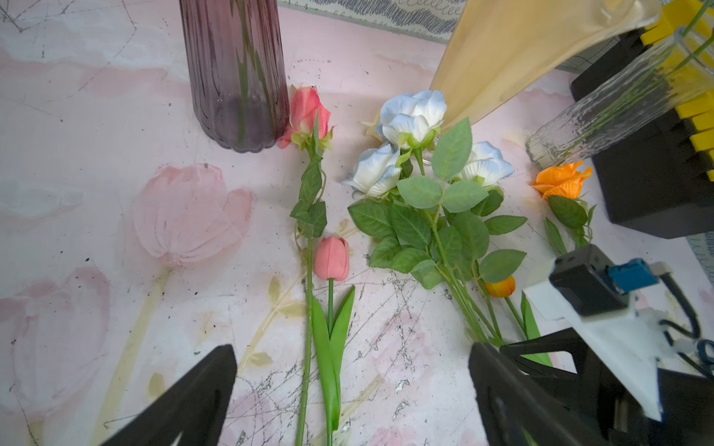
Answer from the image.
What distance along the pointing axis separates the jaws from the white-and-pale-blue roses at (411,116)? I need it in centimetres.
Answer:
21.2cm
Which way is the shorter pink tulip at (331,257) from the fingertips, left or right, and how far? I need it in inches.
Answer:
left 0.8in
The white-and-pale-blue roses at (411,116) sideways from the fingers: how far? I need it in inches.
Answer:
right 2.4in
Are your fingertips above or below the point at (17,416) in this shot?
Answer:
above
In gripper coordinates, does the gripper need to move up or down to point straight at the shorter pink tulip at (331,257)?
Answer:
down
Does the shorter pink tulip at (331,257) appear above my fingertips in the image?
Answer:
yes
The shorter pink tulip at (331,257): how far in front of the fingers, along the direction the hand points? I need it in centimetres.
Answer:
14.5cm
